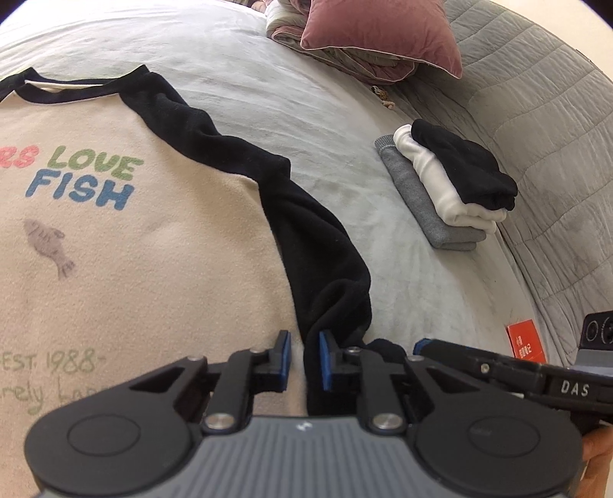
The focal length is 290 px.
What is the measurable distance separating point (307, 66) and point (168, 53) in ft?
1.176

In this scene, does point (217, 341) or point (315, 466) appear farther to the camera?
point (217, 341)

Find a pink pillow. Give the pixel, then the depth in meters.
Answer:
(379, 34), 0.471 meters

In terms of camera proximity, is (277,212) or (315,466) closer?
(315,466)

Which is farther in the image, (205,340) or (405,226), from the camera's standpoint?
(405,226)

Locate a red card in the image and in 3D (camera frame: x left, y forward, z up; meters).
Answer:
(525, 340), at (-0.370, 0.363, -0.118)

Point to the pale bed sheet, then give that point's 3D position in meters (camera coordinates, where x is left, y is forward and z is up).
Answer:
(267,77), at (0.058, 0.383, 0.310)

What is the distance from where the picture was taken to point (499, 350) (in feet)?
1.001

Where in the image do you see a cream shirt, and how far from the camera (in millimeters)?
[134,268], 134 millimeters

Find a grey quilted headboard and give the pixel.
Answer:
[536,114]

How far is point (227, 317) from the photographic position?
15.0 cm

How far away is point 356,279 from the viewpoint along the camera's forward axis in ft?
0.605

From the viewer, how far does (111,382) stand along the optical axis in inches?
3.97

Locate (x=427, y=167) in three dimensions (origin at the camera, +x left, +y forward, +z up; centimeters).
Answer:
(-16.5, 34.0, 13.7)

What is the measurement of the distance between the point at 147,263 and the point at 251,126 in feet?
0.679

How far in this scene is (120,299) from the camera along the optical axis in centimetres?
12.2

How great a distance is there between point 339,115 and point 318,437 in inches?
18.51

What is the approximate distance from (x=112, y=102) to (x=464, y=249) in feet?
1.598

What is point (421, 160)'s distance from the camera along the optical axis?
1.137 feet

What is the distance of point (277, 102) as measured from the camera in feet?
1.119

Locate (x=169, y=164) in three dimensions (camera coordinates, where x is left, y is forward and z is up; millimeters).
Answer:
(99, 184, 78)

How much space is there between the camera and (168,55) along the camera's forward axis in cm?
28.7
